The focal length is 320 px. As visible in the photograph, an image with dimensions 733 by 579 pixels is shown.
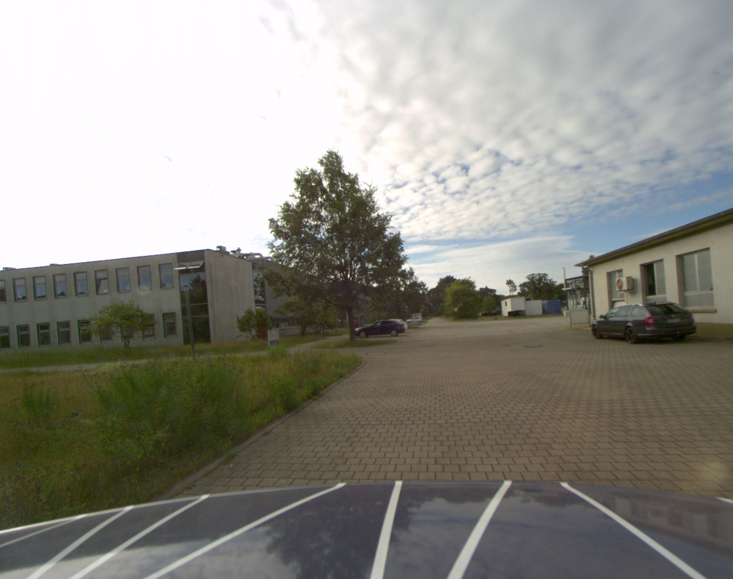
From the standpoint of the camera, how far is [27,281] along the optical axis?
30700 mm

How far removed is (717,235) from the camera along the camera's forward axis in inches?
401

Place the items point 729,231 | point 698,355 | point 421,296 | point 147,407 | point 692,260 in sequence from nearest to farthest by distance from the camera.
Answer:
point 147,407 < point 698,355 < point 729,231 < point 692,260 < point 421,296

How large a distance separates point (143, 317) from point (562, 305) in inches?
2440

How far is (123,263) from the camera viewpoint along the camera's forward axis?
2887cm

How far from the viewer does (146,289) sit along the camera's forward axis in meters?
28.3

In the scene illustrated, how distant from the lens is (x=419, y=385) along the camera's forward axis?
24.2 ft

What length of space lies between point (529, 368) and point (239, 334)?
26.4 m

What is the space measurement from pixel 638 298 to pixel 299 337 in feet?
80.3

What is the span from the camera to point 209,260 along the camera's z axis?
27.3 meters

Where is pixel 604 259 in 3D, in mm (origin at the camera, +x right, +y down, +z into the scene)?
(13379, -1710, 16894)

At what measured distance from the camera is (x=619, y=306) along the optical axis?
16.4 m

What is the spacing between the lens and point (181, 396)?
13.9ft

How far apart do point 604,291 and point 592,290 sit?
135 cm

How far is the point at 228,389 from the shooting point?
15.8 feet

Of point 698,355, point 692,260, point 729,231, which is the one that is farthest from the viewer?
point 692,260

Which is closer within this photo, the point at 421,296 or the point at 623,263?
the point at 623,263

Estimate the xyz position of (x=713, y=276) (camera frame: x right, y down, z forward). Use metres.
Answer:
(12.36, -0.48, 10.27)

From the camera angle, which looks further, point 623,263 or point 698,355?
point 623,263

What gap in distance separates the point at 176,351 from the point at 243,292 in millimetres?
9422

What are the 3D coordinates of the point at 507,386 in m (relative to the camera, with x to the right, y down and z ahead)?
(3.05, 2.08, 6.43)

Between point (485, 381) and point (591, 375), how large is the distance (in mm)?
2421

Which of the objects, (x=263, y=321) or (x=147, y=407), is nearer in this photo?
(x=147, y=407)
